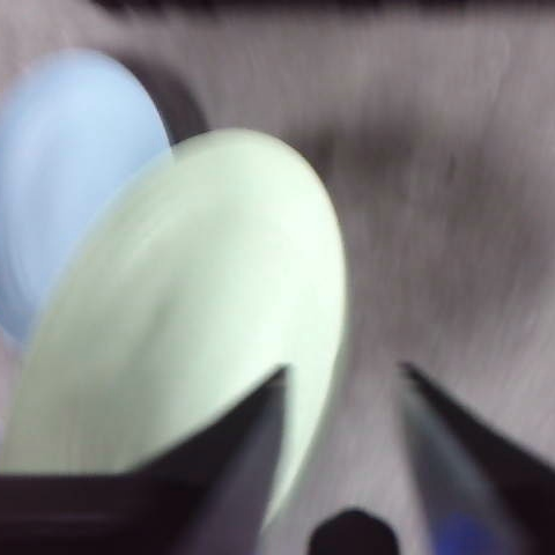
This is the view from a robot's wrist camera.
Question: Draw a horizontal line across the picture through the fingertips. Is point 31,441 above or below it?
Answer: Below.

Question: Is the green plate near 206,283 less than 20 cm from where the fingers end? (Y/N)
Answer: Y.

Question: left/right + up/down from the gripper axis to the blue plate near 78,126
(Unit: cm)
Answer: 19.5 cm to the left, 3.6 cm up.

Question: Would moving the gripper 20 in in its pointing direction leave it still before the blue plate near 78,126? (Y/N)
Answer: N.

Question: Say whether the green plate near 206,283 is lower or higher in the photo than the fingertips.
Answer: Higher.

